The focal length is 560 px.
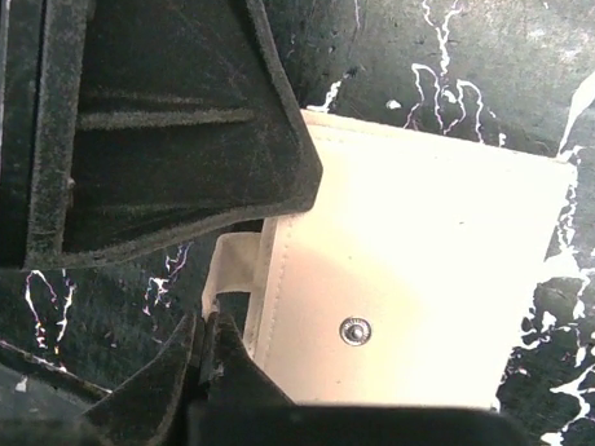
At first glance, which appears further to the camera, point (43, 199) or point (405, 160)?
point (405, 160)

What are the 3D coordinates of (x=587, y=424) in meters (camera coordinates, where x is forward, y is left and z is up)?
(0.177, -0.088, -0.062)

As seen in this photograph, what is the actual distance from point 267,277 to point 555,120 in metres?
0.093

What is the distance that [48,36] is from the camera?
6.7cm

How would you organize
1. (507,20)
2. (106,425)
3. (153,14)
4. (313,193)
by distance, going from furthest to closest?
1. (507,20)
2. (313,193)
3. (153,14)
4. (106,425)

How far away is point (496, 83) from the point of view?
162 millimetres

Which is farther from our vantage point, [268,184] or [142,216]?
[268,184]

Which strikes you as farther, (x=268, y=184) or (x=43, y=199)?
(x=268, y=184)

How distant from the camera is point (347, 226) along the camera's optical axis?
0.168m

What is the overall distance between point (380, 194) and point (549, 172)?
0.045 metres

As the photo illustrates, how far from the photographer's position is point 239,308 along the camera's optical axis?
0.195 metres

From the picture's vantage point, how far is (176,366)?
99 millimetres

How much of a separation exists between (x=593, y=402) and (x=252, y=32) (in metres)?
0.149

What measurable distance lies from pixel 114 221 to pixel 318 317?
94mm

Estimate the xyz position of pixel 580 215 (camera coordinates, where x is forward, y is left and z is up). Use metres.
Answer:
(0.165, -0.078, 0.002)

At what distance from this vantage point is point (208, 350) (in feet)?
0.363

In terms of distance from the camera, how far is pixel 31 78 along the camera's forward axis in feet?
0.222

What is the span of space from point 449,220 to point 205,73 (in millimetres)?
87

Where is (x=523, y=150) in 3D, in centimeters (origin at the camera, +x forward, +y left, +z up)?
(16.4, -6.2, 2.0)

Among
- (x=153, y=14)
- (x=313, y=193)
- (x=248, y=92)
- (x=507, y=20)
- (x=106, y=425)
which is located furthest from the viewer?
(x=507, y=20)

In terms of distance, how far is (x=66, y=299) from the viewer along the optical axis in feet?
0.695

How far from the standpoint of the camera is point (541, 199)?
0.164 m

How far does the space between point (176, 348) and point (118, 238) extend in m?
0.029
